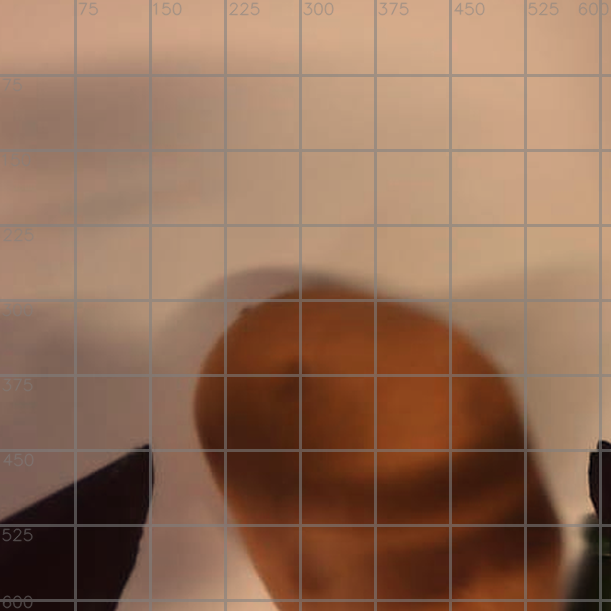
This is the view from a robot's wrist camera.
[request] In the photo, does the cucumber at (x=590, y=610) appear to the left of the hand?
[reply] no
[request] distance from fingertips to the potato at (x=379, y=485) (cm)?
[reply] about 1.0 centimetres
